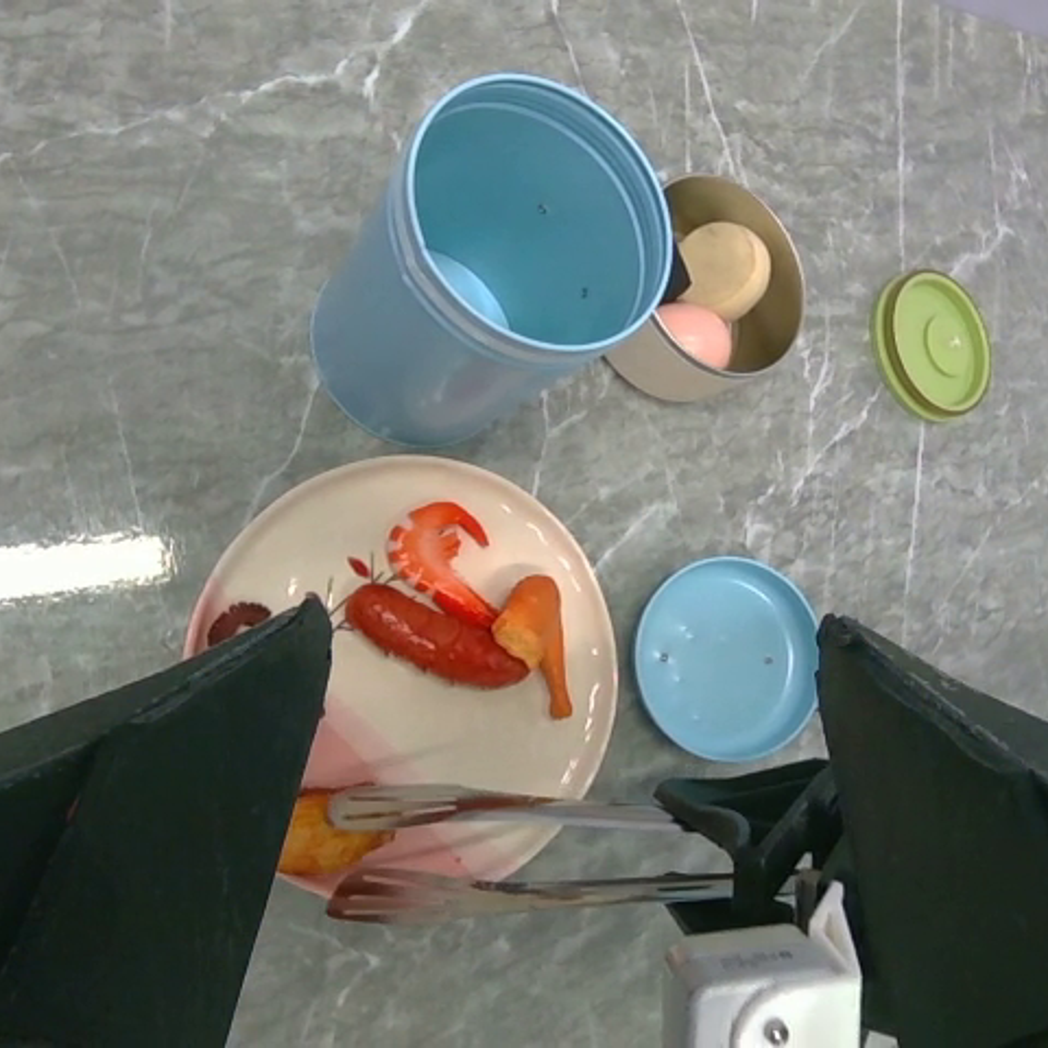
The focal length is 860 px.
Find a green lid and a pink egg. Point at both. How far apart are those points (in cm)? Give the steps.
Green lid: pixel (929, 328), depth ~ 62.5 cm
Pink egg: pixel (701, 332), depth ~ 47.3 cm
Gap across the image ~ 18.9 cm
Depth gap = 62.5 - 47.3 = 15.2 cm
Distance = sqrt(gap across the image**2 + depth gap**2) = sqrt(18.9**2 + 15.2**2) = 24.3 cm
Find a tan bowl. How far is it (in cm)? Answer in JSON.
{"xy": [653, 361], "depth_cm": 46.5}
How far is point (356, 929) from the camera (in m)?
0.384
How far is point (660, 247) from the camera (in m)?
0.335
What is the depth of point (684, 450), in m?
0.514
